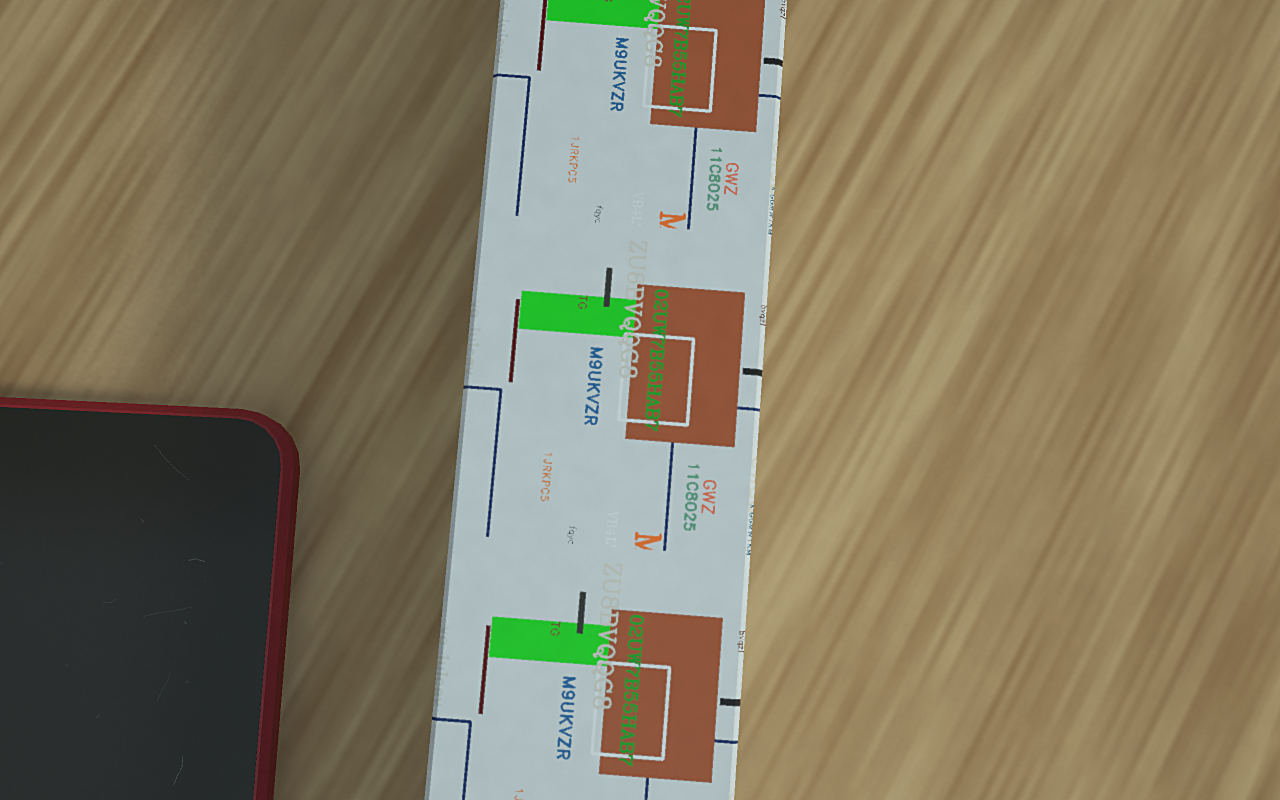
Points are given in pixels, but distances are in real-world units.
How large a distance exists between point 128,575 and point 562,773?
9.2 centimetres

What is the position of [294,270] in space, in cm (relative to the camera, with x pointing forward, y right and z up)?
(25.9, -6.6, 2.5)

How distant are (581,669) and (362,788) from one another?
0.065 m

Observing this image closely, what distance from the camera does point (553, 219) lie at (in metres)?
0.216

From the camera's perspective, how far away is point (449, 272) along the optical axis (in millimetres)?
259

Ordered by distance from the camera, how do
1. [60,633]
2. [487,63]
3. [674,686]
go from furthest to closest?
[487,63]
[60,633]
[674,686]

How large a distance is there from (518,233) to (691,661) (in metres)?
0.073

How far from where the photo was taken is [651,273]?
0.215 meters

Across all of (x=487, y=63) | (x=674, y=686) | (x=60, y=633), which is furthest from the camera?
(x=487, y=63)

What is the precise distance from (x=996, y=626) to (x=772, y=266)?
8.0 centimetres

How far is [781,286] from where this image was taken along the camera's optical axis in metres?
0.259

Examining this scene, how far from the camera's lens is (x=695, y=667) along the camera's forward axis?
0.680 feet

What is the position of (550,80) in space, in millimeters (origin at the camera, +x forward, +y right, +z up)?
(219, -15, 52)

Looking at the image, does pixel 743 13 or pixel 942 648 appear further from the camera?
pixel 942 648

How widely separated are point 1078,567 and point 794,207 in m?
0.087

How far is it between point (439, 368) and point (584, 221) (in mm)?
55

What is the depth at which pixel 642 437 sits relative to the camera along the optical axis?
212 millimetres

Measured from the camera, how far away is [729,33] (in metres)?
0.221

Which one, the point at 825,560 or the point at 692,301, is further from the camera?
the point at 825,560

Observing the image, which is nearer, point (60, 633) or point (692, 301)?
point (692, 301)

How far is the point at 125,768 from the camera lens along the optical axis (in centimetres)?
23.8

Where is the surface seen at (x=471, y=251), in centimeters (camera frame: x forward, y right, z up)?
(26.0, -3.3, 2.9)

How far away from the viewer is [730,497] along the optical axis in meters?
0.211
